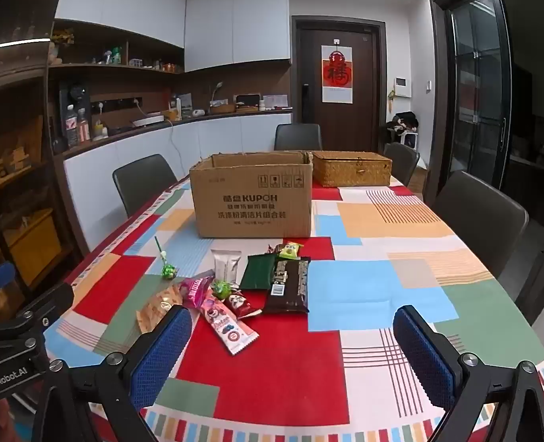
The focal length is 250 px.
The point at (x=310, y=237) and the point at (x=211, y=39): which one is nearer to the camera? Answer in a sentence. The point at (x=310, y=237) is nearer.
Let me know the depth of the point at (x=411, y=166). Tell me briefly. Maybe 810 mm.
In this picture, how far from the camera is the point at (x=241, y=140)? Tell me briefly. Roughly 2217 mm from the viewpoint.
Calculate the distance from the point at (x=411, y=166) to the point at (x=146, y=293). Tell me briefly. Just about 928 mm.
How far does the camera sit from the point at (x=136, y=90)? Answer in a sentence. That's 1694 mm.
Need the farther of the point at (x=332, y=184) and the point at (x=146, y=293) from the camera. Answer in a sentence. I think the point at (x=332, y=184).
